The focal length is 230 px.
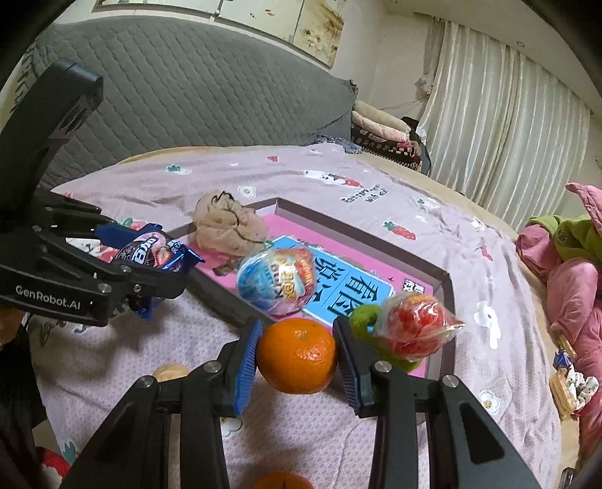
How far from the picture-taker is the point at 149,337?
6.19 inches

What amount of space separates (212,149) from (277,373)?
2.752 feet

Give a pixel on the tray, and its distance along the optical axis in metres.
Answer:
(357,239), 0.340 metres

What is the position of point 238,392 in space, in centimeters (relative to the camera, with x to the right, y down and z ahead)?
(-2.0, 4.3, 6.6)

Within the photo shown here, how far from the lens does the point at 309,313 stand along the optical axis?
0.211 m

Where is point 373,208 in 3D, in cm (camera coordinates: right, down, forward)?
(17.5, -13.0, 51.4)

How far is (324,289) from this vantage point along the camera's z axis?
246mm

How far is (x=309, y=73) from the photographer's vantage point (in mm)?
1028

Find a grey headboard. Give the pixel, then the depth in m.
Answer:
[196,94], 0.606 m

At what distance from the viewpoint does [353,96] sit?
1.520 meters

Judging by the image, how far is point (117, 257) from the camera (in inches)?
5.01

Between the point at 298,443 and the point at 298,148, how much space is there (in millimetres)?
959

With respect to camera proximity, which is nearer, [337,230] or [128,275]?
[128,275]

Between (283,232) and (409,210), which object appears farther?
(409,210)

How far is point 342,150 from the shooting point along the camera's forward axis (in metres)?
1.037

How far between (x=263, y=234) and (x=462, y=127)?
2.800 m

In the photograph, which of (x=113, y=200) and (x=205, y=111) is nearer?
(x=113, y=200)

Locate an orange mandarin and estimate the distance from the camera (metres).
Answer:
(297, 356), 0.090 metres

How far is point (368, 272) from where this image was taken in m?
0.294

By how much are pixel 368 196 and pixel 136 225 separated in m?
0.528

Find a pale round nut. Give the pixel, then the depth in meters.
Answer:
[169,372], 0.123 meters
